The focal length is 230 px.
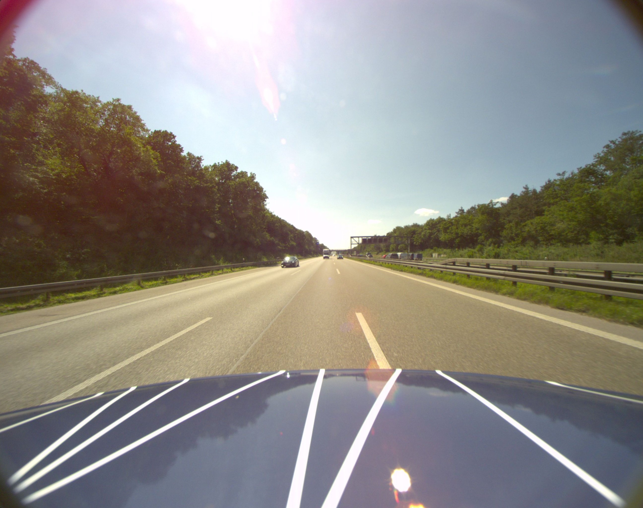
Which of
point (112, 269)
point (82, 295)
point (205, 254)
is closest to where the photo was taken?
point (82, 295)

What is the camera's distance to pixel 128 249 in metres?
17.8

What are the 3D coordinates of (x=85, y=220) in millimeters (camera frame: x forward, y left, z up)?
(16225, 17037, 2613)

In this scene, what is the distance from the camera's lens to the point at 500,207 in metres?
54.4

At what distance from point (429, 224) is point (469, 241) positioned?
19763 mm

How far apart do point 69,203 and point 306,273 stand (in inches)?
780

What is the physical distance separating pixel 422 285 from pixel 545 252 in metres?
32.4

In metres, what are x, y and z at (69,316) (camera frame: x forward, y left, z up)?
(6.99, 7.84, -1.85)

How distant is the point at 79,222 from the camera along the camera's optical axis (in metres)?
15.9

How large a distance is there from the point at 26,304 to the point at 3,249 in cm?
545

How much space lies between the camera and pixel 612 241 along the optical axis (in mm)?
26217

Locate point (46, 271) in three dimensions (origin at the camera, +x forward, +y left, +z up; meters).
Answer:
(11.82, 14.46, -0.80)

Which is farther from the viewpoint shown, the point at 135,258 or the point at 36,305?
the point at 135,258

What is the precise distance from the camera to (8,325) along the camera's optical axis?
6.24 meters

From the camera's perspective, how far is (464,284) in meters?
9.65

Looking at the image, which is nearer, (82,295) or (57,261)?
(82,295)

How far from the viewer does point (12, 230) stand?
13.2m

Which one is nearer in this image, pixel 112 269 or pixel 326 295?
pixel 326 295

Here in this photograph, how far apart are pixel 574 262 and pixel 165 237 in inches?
1833

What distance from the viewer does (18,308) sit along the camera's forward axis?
7.74 metres

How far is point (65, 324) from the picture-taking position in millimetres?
6108

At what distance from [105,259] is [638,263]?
44867mm

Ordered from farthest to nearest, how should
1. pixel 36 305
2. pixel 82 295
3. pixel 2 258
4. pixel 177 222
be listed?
1. pixel 177 222
2. pixel 2 258
3. pixel 82 295
4. pixel 36 305
